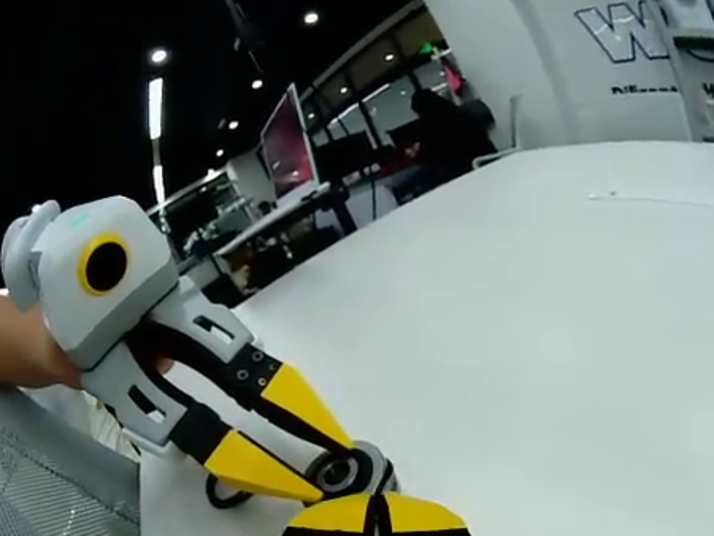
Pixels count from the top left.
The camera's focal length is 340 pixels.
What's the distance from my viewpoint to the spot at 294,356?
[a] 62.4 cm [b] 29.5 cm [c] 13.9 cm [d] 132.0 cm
b
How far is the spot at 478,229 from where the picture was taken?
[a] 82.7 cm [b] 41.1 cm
b
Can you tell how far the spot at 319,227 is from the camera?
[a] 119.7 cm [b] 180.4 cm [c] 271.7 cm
c
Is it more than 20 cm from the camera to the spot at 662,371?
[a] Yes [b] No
b
